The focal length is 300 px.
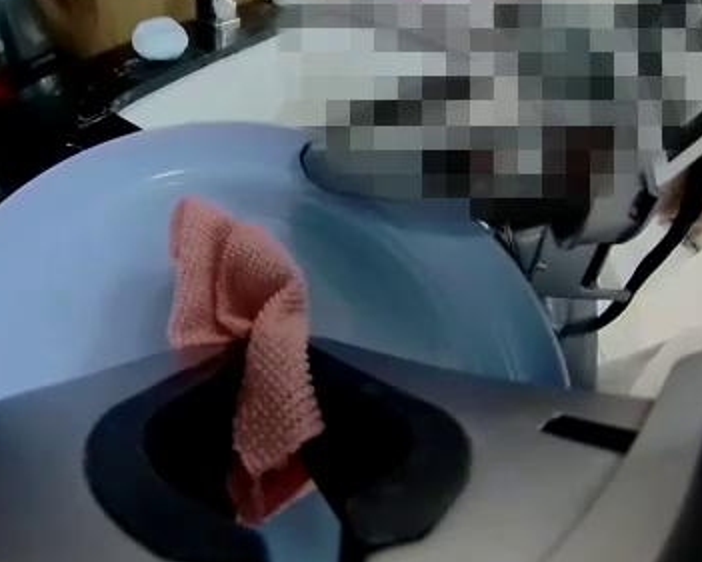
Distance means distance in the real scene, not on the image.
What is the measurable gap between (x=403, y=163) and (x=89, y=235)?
14.8 centimetres

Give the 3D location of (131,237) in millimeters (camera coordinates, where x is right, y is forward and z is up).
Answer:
(-107, 123, 17)

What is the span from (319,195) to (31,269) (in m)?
0.149

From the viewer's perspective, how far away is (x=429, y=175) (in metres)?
0.114

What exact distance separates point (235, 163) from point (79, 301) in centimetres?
10.6

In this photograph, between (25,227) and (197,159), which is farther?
(197,159)

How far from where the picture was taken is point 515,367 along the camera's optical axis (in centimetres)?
13.6

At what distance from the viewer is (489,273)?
143mm

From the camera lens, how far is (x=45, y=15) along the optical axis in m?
0.246

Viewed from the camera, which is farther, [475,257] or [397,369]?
[475,257]

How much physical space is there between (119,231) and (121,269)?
0.063 feet

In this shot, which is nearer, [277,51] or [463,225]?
[463,225]

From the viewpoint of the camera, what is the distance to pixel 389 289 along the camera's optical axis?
0.164 m

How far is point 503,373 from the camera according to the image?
0.456 ft

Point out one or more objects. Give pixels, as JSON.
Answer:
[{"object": "pink-red cloth", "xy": [241, 325]}]

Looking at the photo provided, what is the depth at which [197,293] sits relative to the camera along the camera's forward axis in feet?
0.327

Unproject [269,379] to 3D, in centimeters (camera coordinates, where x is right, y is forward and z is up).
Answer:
(-2.2, 8.6, -2.9)

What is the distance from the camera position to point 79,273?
108 millimetres
